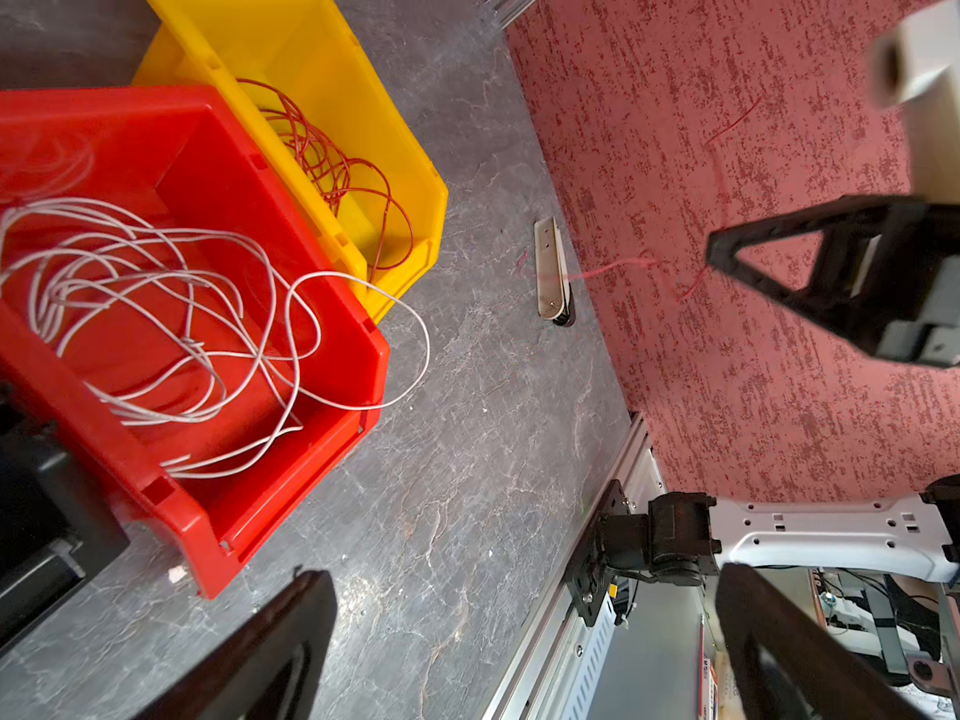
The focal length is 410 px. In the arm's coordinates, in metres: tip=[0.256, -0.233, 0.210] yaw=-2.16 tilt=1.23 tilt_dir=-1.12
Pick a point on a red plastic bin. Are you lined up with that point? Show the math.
Red plastic bin: at (156, 151)
Spot straight below the gripper: (224, 584)
Error right in the picture ≈ -0.086 m
Error up in the picture ≈ 0.168 m
Picture right, in the arm's axes = (cos(yaw), sin(yaw)) = (cos(-2.16), sin(-2.16)) = (-0.556, -0.831)
Picture up, in the arm's axes = (-sin(yaw), cos(yaw)) = (0.831, -0.556)
Move = error right × picture right + error up × picture up = -0.086 × (-0.556, -0.831) + 0.168 × (0.831, -0.556) = (0.187, -0.022) m
Target = tip + move = (0.256, -0.233) + (0.187, -0.022) = (0.443, -0.255) m
Length of the move = √(0.187² + (-0.022)²) = 0.188 m
Lined up (within 0.02 m)? 0.188 ≥ 0.02, so no
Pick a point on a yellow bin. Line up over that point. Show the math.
Yellow bin: at (284, 43)
Spot straight below the gripper: (224, 584)
Error right in the picture ≈ -0.060 m, ignoring height (the point only appears right of the landing spot because of the viewpoint)
Error up in the picture ≈ 0.303 m
Picture right, in the arm's axes = (cos(yaw), sin(yaw)) = (cos(-2.16), sin(-2.16)) = (-0.556, -0.831)
Picture up, in the arm's axes = (-sin(yaw), cos(yaw)) = (0.831, -0.556)
Move = error right × picture right + error up × picture up = -0.060 × (-0.556, -0.831) + 0.303 × (0.831, -0.556) = (0.285, -0.119) m
Target = tip + move = (0.256, -0.233) + (0.285, -0.119) = (0.541, -0.352) m
Length of the move = √(0.285² + (-0.119)²) = 0.309 m
Already lined up (within 0.02 m)? 0.309 ≥ 0.02, so no
